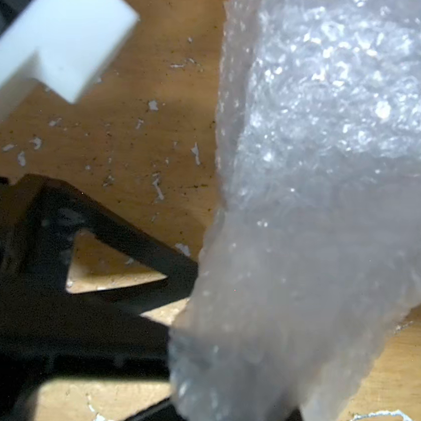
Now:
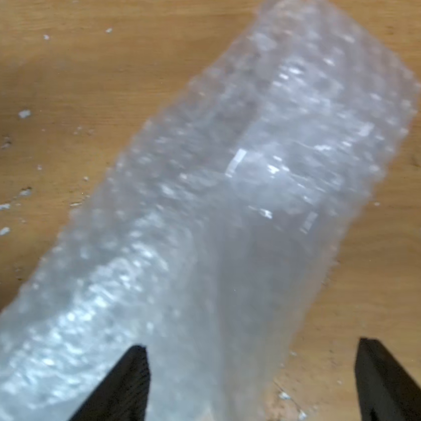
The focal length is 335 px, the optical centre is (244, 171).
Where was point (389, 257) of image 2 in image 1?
out of view
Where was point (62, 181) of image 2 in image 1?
[163, 37]
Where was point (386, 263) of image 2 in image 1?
out of view
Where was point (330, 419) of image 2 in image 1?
out of view
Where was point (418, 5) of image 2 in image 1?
out of view
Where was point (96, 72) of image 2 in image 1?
out of view
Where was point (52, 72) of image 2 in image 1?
out of view
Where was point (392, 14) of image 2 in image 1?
out of view
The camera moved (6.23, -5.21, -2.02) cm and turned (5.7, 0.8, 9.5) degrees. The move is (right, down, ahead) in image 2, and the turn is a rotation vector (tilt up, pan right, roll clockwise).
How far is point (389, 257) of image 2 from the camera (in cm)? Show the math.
Same point in image 1: out of view, so can't triangulate
Estimated depth ≈ 22.2 cm
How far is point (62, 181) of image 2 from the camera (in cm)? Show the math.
Same point in image 1: (163, 37)
Lens distortion: small, but non-square pixels can throw off triangulation
Estimated depth ≈ 23.0 cm
